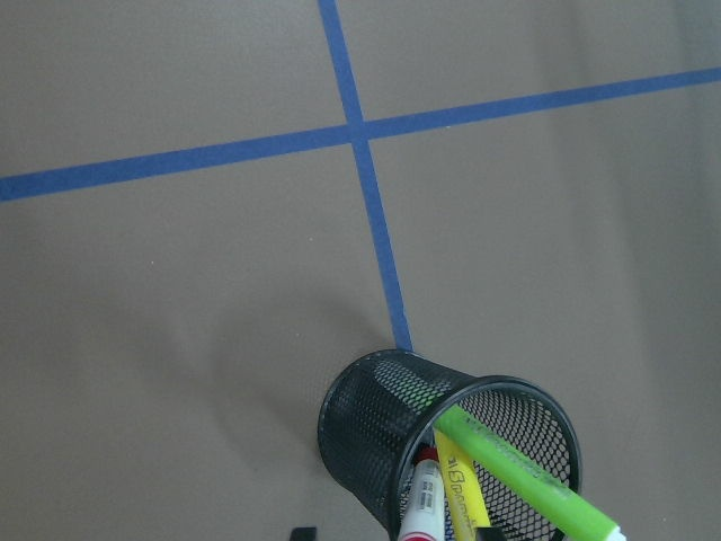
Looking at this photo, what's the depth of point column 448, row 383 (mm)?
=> 225
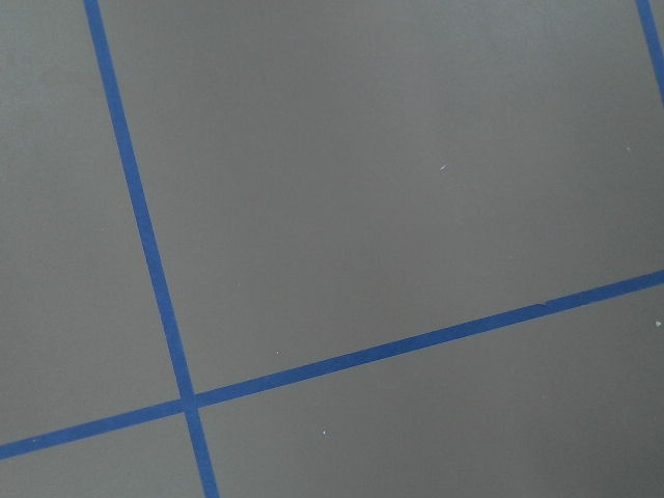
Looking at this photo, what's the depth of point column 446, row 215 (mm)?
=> 360
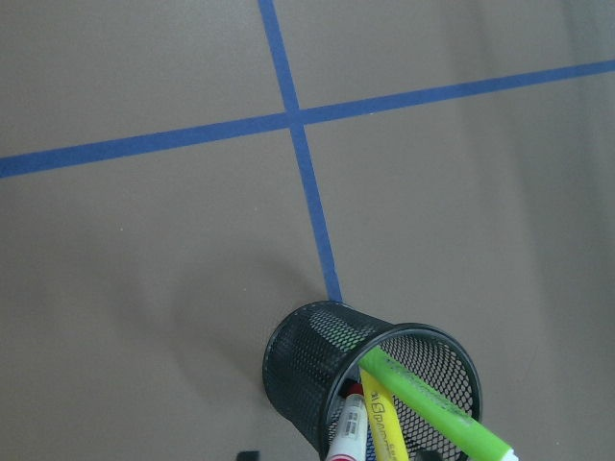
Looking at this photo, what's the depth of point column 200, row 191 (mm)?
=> 267
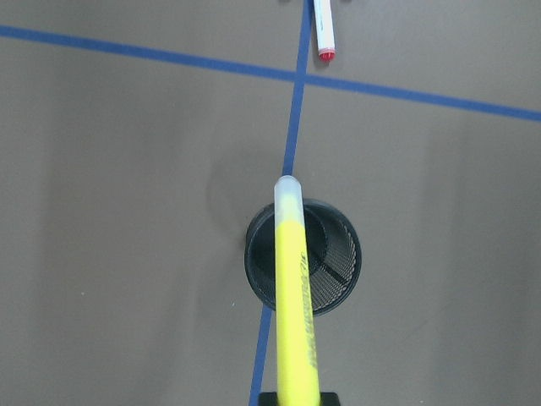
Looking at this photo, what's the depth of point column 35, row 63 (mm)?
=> 365
